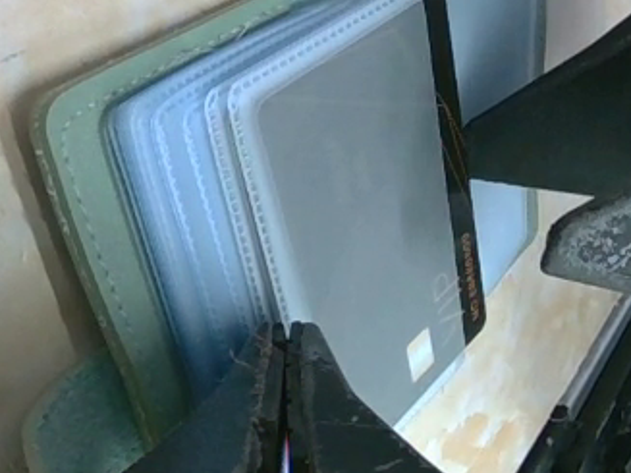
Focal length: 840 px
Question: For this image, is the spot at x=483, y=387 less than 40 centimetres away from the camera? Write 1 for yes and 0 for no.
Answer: 1

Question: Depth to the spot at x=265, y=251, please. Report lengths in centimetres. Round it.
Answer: ~14 centimetres.

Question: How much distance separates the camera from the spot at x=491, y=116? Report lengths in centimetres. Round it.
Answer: ~19 centimetres.

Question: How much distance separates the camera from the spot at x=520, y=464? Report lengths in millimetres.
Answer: ~290 millimetres.

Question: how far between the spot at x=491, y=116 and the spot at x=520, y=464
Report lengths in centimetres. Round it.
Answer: ~15 centimetres.

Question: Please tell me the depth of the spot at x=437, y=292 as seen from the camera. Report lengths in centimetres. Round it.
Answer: ~19 centimetres.

